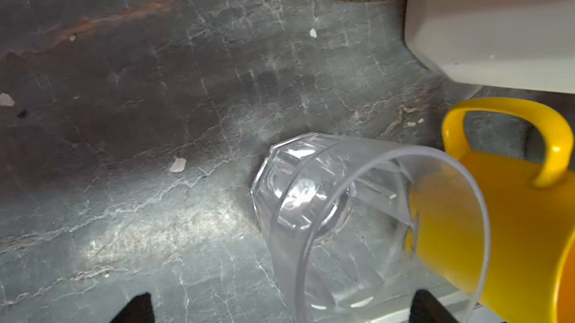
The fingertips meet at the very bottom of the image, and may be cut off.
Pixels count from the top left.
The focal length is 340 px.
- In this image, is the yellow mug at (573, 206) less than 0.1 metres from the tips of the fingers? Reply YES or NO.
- NO
